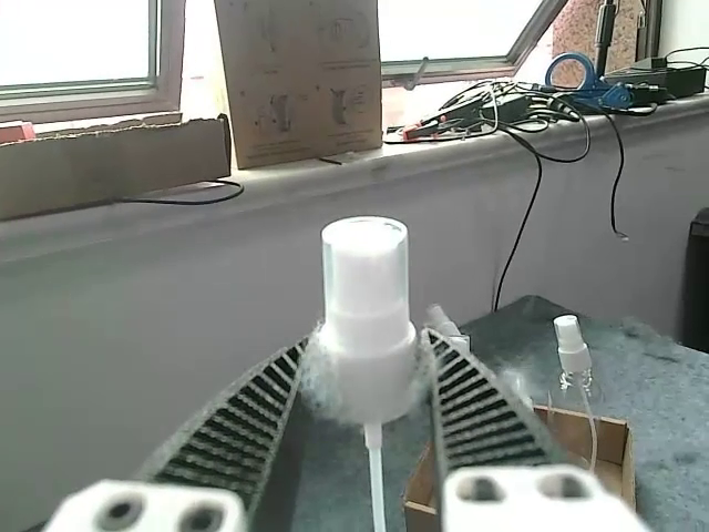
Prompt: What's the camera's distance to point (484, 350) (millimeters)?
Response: That's 693 millimeters.

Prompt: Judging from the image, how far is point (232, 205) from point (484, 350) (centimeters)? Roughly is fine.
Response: About 40 centimeters, straight-line.

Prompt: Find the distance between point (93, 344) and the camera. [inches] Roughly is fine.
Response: Approximately 17 inches.

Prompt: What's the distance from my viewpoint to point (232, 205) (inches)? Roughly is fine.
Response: It's about 19 inches away.

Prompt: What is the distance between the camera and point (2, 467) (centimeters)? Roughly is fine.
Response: Looks like 41 centimeters.

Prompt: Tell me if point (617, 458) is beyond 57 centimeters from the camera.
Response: No.

